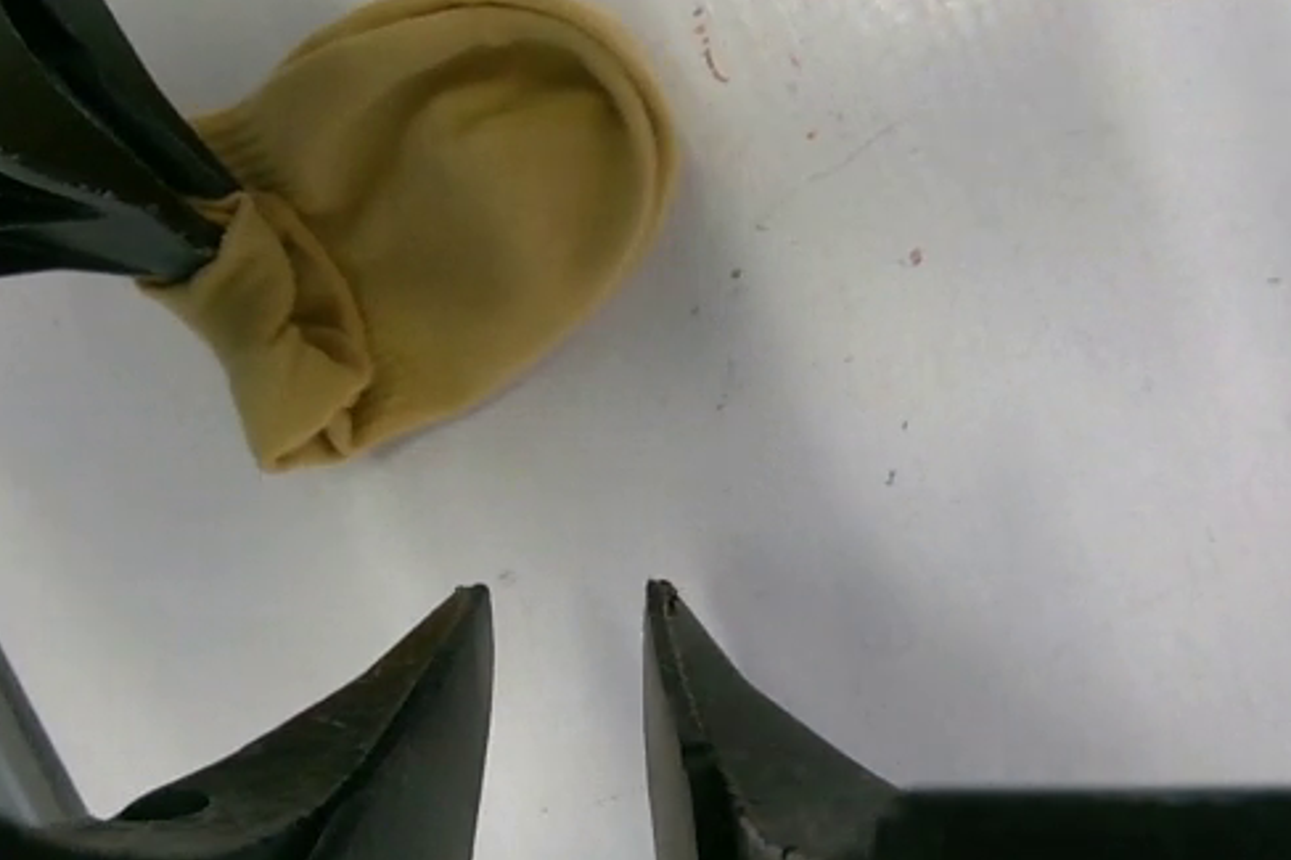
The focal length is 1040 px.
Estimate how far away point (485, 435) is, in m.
0.21
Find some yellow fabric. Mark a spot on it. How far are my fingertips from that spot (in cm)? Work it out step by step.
Where the fingertips would meet: pixel (563, 613), depth ≈ 14.9 cm
Yellow fabric: pixel (453, 165), depth ≈ 18.4 cm
Forward = object depth - fingertip depth = 18.4 - 14.9 = 3.5 cm
Right of the fingertips ≈ -2.1 cm
Down from the fingertips ≈ -7.5 cm
Distance = √(forward² + right² + down²) = √(3.5² + (-2.1)² + (-7.5)²) = 8.5 cm
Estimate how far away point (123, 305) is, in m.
0.23
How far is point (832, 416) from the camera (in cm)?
19.2
